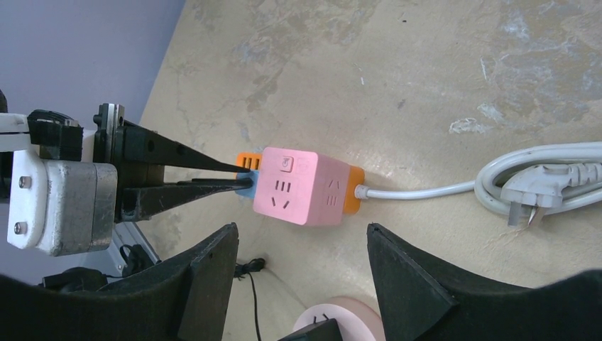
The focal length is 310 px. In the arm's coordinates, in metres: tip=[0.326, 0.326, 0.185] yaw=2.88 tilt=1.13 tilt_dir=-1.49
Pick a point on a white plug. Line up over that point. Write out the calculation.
White plug: pixel (534, 187)
Spot straight below the gripper: (409, 234)
Gap right in the picture ~ 0.096 m
Gap up in the picture ~ 0.028 m
Picture right, in the arm's axes = (cos(yaw), sin(yaw)) = (cos(2.88), sin(2.88)) = (-0.966, 0.259)
Picture up, in the arm's axes = (-sin(yaw), cos(yaw)) = (-0.259, -0.966)
Move = gap right * picture right + gap up * picture up = 0.096 * (-0.966, 0.259) + 0.028 * (-0.259, -0.966) = (-0.100, -0.002) m
Target = tip + move = (0.326, 0.326) + (-0.100, -0.002) = (0.226, 0.324) m
Length of the move = sqrt((-0.100)**2 + (-0.002)**2) = 0.100 m
Already lined up (within 0.02 m)? 0.100 >= 0.02, so no
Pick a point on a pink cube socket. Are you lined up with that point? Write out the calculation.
Pink cube socket: pixel (304, 177)
Spot straight below the gripper: (409, 234)
Gap right in the picture ~ -0.054 m
Gap up in the picture ~ 0.043 m
Picture right, in the arm's axes = (cos(yaw), sin(yaw)) = (cos(2.88), sin(2.88)) = (-0.966, 0.259)
Picture up, in the arm's axes = (-sin(yaw), cos(yaw)) = (-0.259, -0.966)
Move = gap right * picture right + gap up * picture up = -0.054 * (-0.966, 0.259) + 0.043 * (-0.259, -0.966) = (0.041, -0.056) m
Target = tip + move = (0.326, 0.326) + (0.041, -0.056) = (0.367, 0.270) m
Length of the move = sqrt(0.041**2 + (-0.056)**2) = 0.069 m
Lined up (within 0.02 m)? 0.069 >= 0.02, so no
